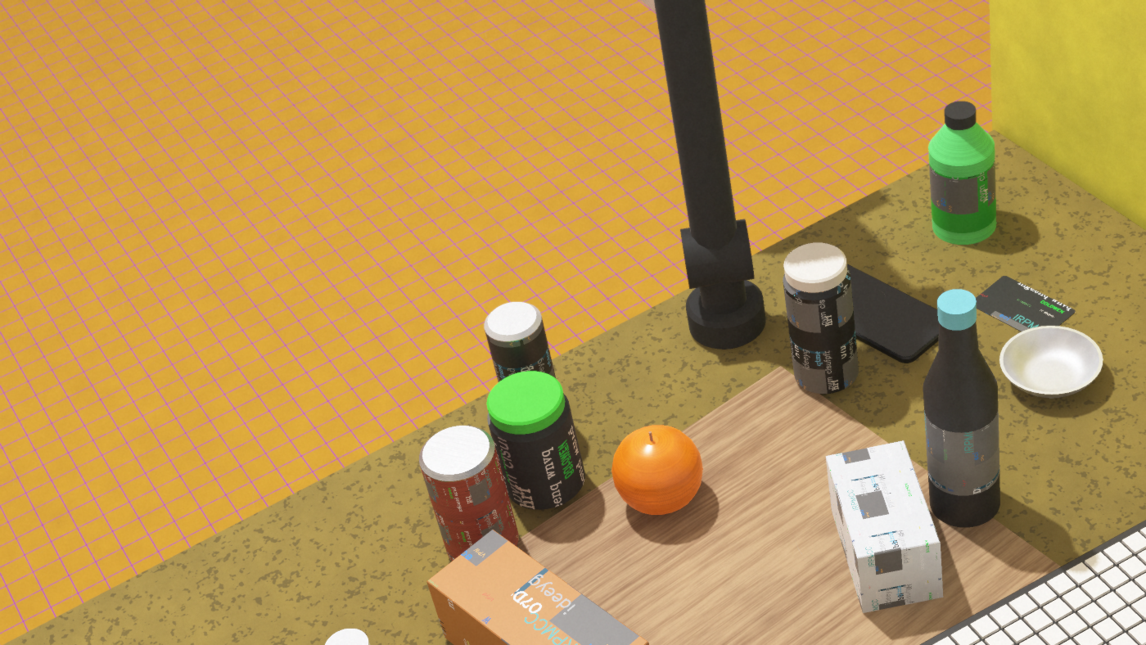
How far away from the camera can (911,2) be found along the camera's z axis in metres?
3.88

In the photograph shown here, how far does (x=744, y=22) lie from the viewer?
3929 millimetres

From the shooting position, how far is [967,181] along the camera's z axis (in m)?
1.85

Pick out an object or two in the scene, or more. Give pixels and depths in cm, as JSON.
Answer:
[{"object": "jar", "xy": [535, 440], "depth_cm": 165.8}]

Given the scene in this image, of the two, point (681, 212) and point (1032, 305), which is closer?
point (1032, 305)

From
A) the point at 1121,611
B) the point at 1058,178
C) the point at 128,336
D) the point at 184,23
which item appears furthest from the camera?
the point at 184,23

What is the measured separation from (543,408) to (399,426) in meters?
1.55

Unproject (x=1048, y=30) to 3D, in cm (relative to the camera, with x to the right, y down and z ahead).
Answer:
(47.0, -28.8, 187.8)

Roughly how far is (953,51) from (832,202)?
50.7 cm

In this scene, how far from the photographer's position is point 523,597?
1.55 meters

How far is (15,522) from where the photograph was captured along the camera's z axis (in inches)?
124.45

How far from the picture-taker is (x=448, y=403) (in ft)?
10.52

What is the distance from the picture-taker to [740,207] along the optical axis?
11.396 ft

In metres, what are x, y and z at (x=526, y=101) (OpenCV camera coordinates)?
(-0.093, -0.447, 3.844)

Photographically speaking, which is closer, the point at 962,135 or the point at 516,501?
the point at 516,501

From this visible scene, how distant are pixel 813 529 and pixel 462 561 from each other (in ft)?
1.01

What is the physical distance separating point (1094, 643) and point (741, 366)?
463 millimetres

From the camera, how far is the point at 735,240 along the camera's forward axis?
1.78 m
